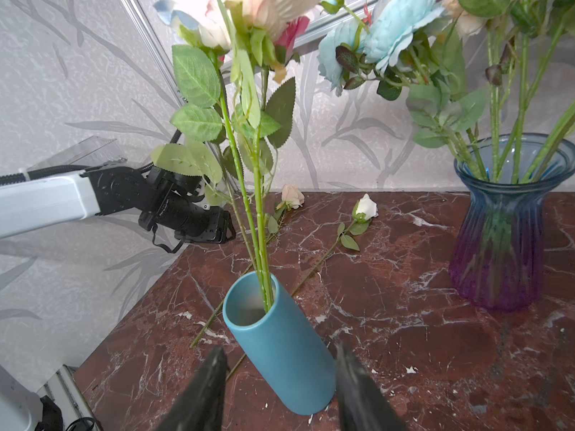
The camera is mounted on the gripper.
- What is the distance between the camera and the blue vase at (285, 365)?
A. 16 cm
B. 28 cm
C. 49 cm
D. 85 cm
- B. 28 cm
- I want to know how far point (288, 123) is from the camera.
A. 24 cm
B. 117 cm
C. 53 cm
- A. 24 cm
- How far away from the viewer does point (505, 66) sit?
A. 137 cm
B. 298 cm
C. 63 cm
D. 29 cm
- D. 29 cm
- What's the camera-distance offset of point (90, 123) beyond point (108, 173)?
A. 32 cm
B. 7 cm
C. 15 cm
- A. 32 cm
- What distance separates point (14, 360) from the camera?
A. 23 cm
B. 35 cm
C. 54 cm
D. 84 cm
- C. 54 cm
